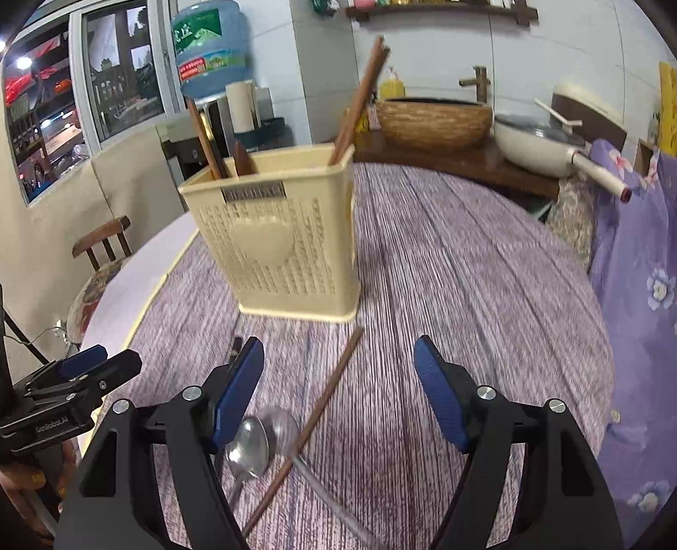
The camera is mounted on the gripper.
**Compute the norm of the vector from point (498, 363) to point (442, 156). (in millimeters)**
593

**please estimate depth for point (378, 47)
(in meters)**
0.158

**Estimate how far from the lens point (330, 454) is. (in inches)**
6.5

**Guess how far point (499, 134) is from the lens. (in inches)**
20.9

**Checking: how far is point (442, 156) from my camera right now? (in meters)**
0.621

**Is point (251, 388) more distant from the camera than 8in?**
No.

